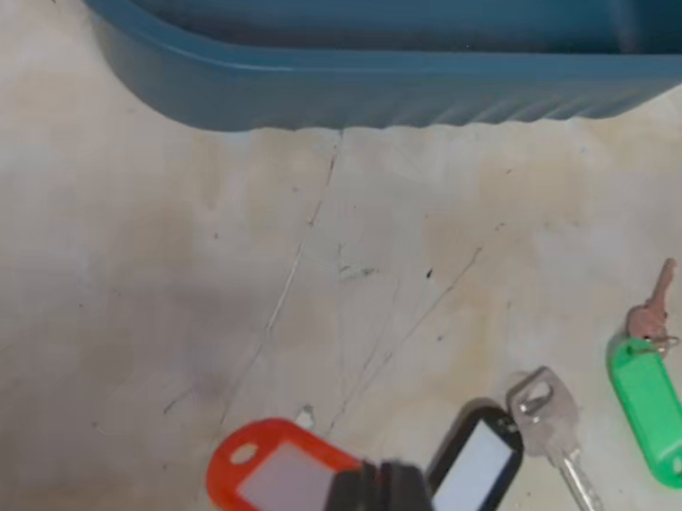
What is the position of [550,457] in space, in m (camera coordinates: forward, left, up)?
(0.206, -0.069, -0.060)

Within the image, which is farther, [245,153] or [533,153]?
[533,153]

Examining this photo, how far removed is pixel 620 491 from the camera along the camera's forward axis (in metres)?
0.212

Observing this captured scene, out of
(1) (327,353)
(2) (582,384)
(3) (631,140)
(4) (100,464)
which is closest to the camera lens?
(4) (100,464)

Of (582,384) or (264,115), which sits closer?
(264,115)

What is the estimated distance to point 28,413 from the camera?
16.8 centimetres

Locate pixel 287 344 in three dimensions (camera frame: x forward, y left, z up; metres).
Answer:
(0.191, 0.016, -0.024)

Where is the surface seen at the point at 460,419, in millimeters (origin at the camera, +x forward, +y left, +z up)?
(201, -39, -47)

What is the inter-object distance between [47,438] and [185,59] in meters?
0.100

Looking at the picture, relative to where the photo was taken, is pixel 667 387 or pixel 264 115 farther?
pixel 667 387

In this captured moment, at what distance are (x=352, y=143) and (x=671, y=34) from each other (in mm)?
148

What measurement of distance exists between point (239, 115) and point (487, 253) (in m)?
0.099

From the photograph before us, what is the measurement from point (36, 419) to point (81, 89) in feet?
0.295

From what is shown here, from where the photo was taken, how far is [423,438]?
0.196m

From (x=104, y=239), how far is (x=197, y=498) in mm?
72

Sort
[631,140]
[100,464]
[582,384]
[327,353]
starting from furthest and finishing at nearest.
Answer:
1. [631,140]
2. [582,384]
3. [327,353]
4. [100,464]

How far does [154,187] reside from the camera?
18.9 centimetres

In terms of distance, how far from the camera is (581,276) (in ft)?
0.744

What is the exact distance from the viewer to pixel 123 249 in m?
0.183

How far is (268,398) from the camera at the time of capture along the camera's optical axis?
186mm

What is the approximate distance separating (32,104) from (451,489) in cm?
16.7

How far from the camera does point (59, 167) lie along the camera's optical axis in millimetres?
182

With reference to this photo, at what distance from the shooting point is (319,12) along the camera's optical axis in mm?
216
